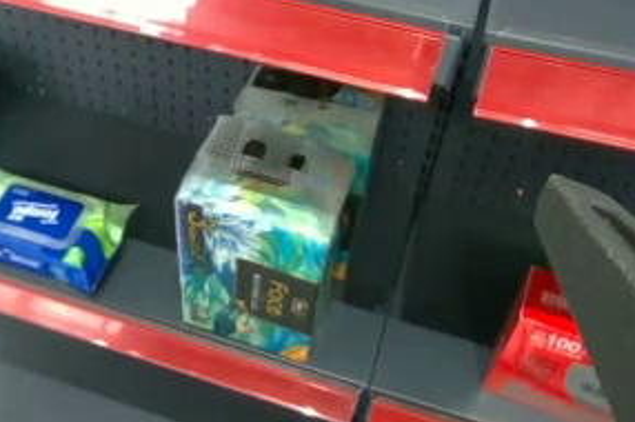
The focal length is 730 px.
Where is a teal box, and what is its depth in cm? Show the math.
Pixel: (263, 194)
Edges: (177, 208), (331, 258)
Size in the image = sqrt((331 - 177)^2 + (258 - 208)^2) = 162 px
Real size: about 13.4 cm
Distance = focal length * real size / size in the image = 730 * 13.4 / 162 = 60.4 cm
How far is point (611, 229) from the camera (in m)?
0.11
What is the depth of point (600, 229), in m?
0.10
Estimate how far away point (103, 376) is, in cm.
109.3
